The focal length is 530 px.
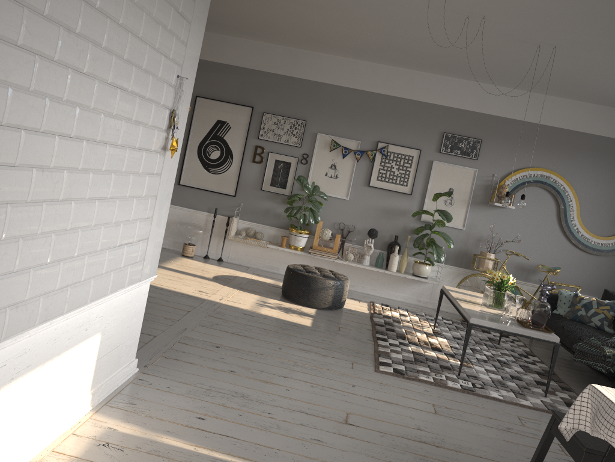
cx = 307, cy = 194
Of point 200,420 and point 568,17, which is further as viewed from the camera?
point 568,17

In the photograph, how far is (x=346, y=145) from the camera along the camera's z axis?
23.1 ft

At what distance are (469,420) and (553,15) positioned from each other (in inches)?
123

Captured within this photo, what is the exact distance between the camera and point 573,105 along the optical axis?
679cm

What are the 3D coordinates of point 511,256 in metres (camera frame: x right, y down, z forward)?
(2.65, 0.80, 6.89)

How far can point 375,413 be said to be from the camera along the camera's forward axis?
10.8 feet

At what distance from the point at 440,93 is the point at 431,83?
7.0 inches

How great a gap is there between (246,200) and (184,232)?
0.93 metres

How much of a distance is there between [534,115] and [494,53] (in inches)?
66.3

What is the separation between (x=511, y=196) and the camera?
6.64m

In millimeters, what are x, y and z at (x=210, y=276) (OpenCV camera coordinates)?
(-1119, 942, 6133)

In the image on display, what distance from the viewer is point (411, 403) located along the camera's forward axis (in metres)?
3.58

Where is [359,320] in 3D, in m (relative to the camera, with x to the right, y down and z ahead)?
(0.54, 1.31, 5.54)

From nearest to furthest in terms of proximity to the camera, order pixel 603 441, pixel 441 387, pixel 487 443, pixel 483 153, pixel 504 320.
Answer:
pixel 603 441
pixel 487 443
pixel 441 387
pixel 504 320
pixel 483 153

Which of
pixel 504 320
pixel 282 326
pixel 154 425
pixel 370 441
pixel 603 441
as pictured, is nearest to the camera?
pixel 603 441

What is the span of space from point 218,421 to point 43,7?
2136 mm

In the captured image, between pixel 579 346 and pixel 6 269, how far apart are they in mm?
4863

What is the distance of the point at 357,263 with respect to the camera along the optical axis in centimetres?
688

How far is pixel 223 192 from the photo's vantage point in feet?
23.7

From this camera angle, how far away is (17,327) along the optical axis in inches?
73.5

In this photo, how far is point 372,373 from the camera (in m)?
3.99

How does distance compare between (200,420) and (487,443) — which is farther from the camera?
(487,443)

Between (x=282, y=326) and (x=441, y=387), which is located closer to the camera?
(x=441, y=387)
